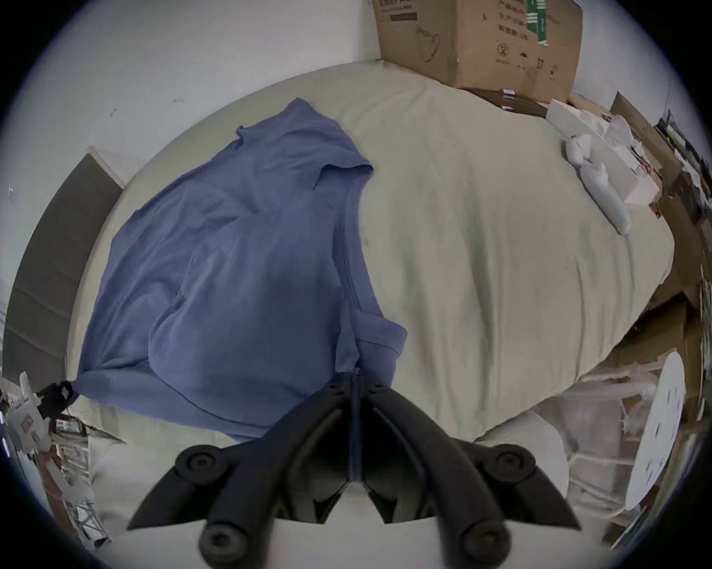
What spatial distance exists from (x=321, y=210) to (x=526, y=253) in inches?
7.90

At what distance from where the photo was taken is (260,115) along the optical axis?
1.327 ft

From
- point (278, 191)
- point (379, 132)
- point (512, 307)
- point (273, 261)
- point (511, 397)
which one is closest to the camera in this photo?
point (511, 397)

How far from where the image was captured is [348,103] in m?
0.336

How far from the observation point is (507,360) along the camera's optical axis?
13.0 centimetres

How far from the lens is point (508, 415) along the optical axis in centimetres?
11.5

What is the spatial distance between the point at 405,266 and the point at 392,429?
0.131 meters

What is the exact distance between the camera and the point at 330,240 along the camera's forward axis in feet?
0.619

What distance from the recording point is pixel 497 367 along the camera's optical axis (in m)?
0.130

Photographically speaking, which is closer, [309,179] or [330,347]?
[330,347]

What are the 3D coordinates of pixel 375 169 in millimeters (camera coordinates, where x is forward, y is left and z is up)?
(229, -23, 134)

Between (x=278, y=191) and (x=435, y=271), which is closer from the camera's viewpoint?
(x=435, y=271)

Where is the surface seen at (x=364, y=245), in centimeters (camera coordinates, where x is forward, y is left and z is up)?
(18.7, -0.8, 3.4)

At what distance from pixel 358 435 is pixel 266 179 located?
279 millimetres

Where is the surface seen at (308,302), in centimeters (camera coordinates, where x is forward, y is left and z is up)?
(17.3, 3.9, -1.5)

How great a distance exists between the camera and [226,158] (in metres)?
0.298

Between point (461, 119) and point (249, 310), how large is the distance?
0.419 meters

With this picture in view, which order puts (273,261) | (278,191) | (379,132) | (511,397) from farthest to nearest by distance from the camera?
(379,132), (278,191), (273,261), (511,397)

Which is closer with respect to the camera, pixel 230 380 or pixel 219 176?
pixel 230 380

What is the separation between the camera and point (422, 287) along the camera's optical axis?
6.44 inches

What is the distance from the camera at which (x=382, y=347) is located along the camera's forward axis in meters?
0.148

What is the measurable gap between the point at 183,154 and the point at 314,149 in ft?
1.759
